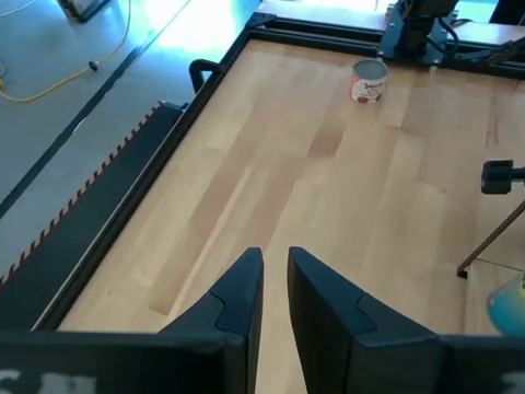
1. the red-and-white labelled can how wide
Use meters. Tell me briefly.
Edge to edge, the red-and-white labelled can spans 0.061m.
2. I'd like the distance from the camera to the red-and-white labelled can. Use meters. Tell me briefly.
Relative to the camera, the red-and-white labelled can sits at a depth of 0.653m.
